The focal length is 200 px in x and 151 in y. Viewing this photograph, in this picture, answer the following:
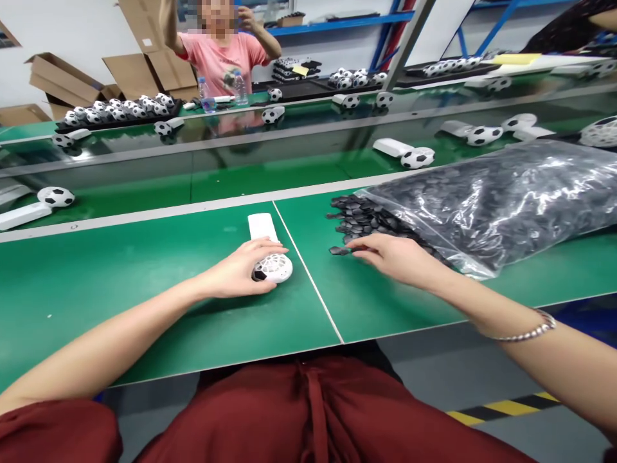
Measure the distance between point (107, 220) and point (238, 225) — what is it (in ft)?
0.967

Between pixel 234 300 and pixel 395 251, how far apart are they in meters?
0.236

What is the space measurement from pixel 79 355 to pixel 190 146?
1511 mm

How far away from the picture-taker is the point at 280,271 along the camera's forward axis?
28.2 centimetres

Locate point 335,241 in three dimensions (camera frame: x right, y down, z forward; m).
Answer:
(0.043, 0.023, 0.391)

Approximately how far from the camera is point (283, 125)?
1051 mm

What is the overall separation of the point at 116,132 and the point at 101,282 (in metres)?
1.025

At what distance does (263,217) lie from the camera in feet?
1.230

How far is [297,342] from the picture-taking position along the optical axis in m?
0.278

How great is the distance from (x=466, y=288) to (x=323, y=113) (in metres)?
1.122

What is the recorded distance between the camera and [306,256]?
35.9 centimetres

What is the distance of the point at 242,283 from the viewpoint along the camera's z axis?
0.767 feet

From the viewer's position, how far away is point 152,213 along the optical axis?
359 millimetres

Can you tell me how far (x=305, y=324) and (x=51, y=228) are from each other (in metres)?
0.580

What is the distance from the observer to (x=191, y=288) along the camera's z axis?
20.7 centimetres

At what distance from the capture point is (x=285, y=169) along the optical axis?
53.30 inches

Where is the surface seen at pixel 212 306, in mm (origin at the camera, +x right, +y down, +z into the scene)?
(-141, 150, 273)

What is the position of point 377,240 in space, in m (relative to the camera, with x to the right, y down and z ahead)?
(0.089, 0.016, 0.311)
